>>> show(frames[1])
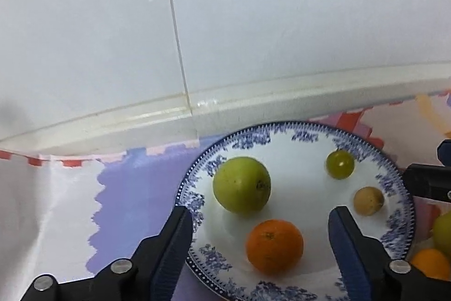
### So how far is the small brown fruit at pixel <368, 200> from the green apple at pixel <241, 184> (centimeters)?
11.2 cm

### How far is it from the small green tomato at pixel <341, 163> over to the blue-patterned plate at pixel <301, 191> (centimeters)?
4.6 cm

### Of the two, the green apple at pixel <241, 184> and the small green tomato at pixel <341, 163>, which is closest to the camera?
the green apple

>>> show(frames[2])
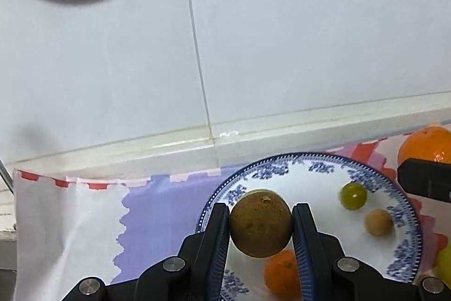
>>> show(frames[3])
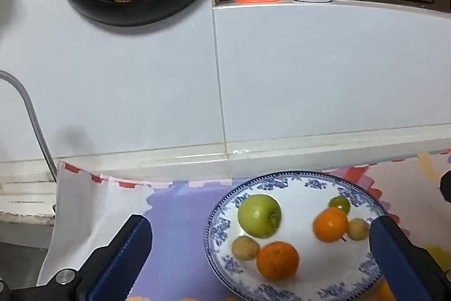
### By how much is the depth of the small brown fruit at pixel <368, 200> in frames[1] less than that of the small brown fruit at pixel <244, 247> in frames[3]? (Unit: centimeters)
4.6 cm

